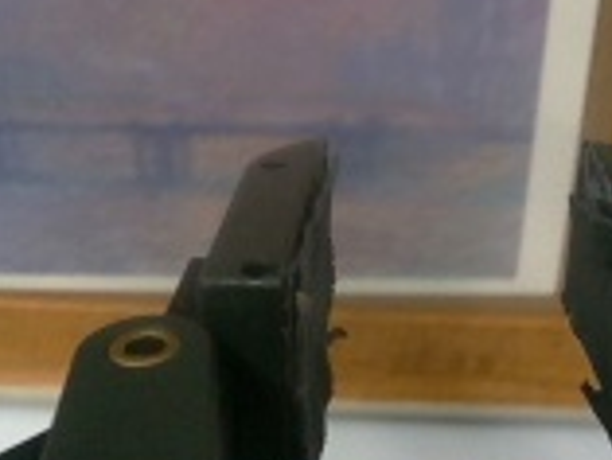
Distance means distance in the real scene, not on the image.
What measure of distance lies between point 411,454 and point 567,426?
45 millimetres

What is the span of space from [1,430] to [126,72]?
10.9 centimetres

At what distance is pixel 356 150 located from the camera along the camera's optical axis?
195 millimetres

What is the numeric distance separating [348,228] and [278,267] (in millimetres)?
129

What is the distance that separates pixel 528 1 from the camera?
17.4cm

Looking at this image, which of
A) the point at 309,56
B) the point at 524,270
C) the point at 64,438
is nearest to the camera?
the point at 64,438

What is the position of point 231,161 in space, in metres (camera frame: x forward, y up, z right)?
(0.199, 0.016, -0.017)

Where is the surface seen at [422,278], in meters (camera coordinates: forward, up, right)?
(0.213, -0.012, 0.030)

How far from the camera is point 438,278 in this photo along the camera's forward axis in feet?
0.70

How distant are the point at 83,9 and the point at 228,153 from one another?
0.04 meters

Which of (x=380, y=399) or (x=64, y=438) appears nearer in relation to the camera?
(x=64, y=438)

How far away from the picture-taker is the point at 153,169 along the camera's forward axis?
0.661 feet

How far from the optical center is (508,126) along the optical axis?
190 mm

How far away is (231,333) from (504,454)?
17.4 cm

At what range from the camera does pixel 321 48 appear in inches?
7.19

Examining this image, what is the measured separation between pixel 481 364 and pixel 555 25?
0.09 meters

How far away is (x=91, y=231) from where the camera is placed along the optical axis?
0.694ft

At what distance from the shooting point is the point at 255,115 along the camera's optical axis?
7.57 inches

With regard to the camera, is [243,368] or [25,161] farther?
[25,161]

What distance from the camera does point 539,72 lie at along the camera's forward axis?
0.18 m

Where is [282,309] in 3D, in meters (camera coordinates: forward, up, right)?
(0.076, -0.007, -0.002)

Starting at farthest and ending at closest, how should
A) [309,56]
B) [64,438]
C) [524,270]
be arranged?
[524,270]
[309,56]
[64,438]

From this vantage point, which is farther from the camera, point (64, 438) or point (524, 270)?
point (524, 270)
